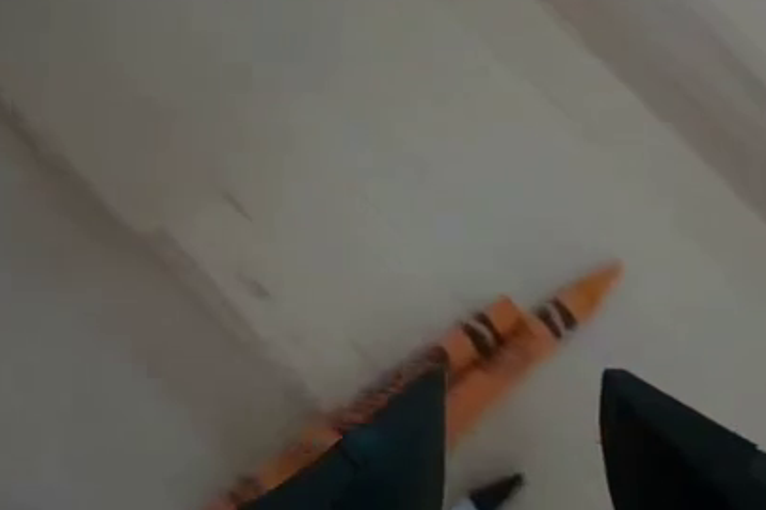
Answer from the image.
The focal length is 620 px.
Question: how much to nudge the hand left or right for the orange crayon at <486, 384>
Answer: 0.3 inches left

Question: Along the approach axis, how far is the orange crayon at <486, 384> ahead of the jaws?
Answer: 1.1 inches

